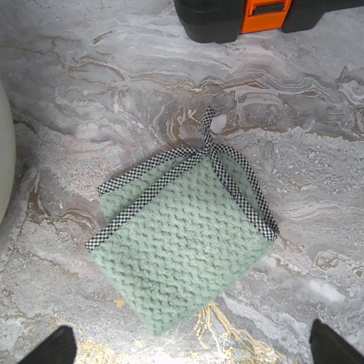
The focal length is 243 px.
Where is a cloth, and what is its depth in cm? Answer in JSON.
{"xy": [181, 249], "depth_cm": 21.7}
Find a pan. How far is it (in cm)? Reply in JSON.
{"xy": [0, 166], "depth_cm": 18.7}
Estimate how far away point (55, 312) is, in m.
0.232
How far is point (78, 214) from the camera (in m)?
0.238
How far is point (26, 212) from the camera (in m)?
0.241
